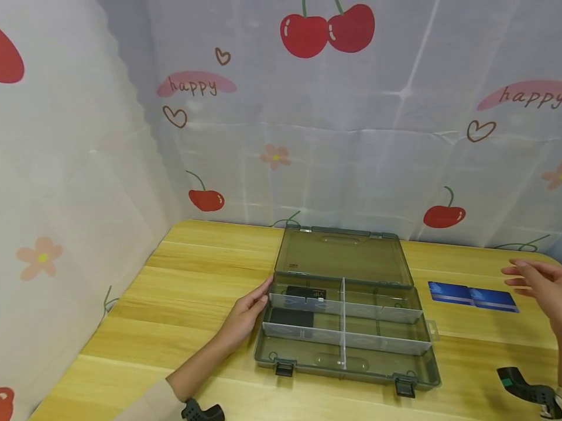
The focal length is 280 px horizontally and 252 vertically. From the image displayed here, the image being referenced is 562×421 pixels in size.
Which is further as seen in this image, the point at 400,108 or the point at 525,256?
the point at 525,256

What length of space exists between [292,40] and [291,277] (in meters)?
0.504

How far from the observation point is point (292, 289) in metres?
0.612

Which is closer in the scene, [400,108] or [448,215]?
[400,108]

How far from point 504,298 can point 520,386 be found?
267mm

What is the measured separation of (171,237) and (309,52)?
1.918 ft

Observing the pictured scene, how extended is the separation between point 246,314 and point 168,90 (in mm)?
504

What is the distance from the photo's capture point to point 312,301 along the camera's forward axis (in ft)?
1.832

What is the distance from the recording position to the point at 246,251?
0.720 metres

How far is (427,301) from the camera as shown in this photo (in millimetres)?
584

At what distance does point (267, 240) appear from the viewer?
0.757 m

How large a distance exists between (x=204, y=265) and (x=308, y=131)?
42.2 centimetres

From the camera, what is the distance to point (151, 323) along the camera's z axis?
0.558 meters

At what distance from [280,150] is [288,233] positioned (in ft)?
0.870

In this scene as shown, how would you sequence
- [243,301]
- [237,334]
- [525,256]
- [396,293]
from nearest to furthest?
[237,334]
[243,301]
[396,293]
[525,256]

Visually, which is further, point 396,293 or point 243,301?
point 396,293

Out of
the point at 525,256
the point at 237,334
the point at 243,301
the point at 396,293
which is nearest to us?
the point at 237,334

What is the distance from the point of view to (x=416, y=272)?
63.9 cm

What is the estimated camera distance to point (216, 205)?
76.6 centimetres

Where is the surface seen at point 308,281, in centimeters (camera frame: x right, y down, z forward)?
(6.2, 17.5, 61.5)

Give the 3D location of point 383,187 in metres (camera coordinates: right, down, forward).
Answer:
(0.236, -0.059, 0.634)

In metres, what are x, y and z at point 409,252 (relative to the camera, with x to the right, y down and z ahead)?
(0.341, 0.124, 0.731)

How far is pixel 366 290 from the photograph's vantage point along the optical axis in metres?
0.592
